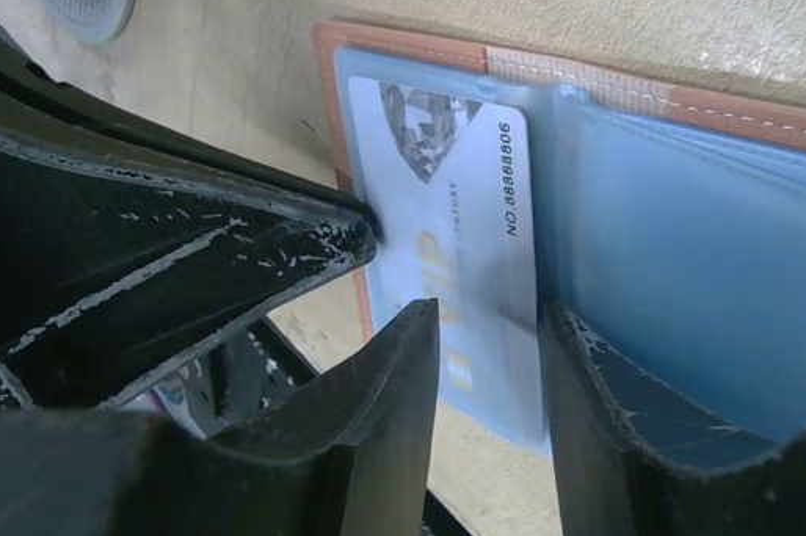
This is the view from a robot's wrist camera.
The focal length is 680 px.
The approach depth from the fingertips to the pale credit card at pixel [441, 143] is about 28 mm.
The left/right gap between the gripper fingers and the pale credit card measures 10 mm to the left.
